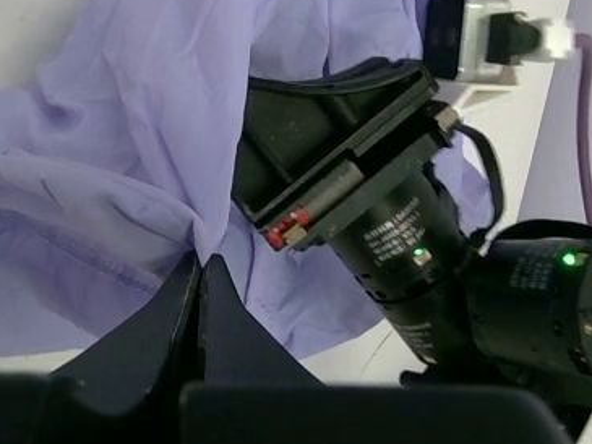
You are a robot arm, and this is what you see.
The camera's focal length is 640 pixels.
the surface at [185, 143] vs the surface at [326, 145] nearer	The surface at [185, 143]
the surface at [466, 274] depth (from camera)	0.290 m
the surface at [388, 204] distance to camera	0.277 m
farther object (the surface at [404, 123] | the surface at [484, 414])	The surface at [404, 123]
